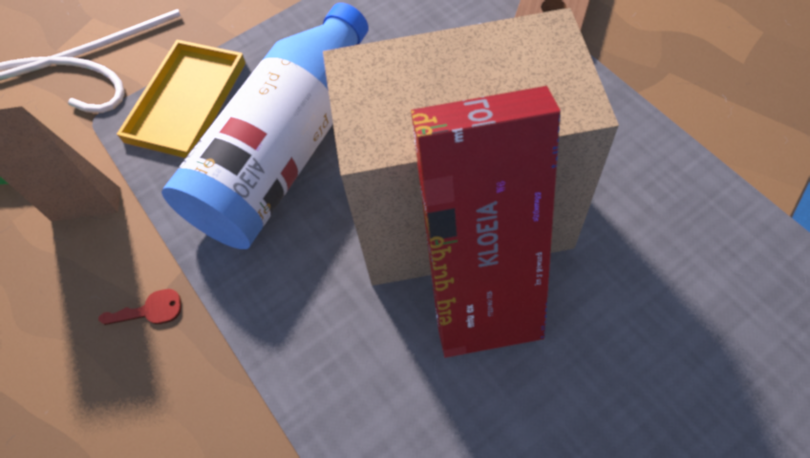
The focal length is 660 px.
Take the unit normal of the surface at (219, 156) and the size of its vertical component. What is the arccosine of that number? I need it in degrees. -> 3
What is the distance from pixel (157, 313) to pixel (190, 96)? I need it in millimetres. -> 170
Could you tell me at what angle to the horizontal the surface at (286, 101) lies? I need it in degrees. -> 28
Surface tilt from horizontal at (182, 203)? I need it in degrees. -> 90
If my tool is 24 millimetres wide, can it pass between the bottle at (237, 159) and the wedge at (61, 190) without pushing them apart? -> Yes.
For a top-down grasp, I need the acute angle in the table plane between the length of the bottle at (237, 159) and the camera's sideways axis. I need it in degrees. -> 63
